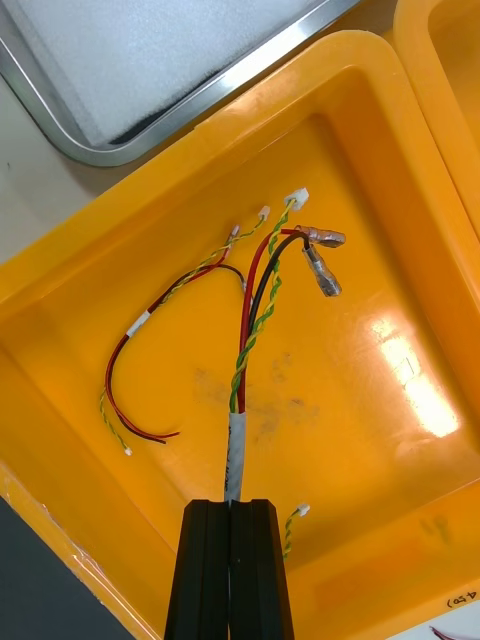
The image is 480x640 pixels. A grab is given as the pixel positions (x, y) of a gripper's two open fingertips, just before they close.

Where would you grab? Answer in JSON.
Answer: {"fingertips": [[245, 248], [345, 295]]}

